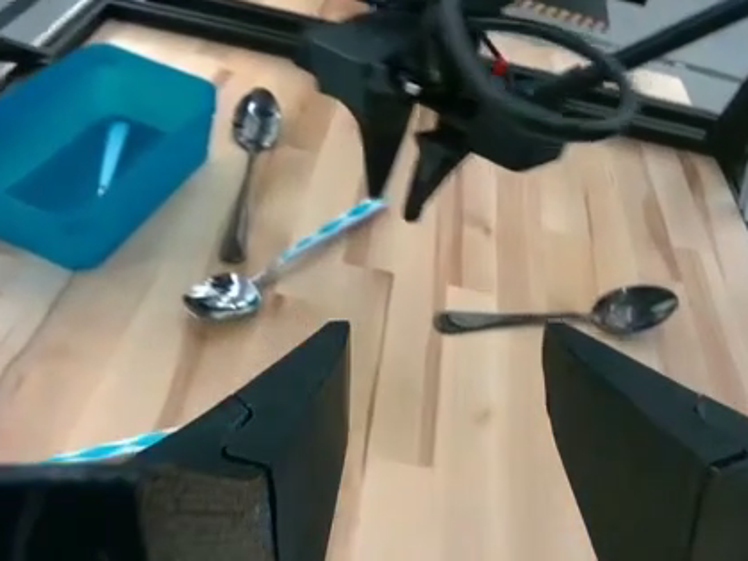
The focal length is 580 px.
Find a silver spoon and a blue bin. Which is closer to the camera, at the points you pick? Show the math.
Silver spoon: at (257, 108), depth ≈ 53.5 cm
Blue bin: at (11, 159), depth ≈ 44.9 cm
Comparison: 44.9 < 53.5
Closer to the camera: blue bin
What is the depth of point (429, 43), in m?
0.307
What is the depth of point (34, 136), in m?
0.463
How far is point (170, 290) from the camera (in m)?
0.421
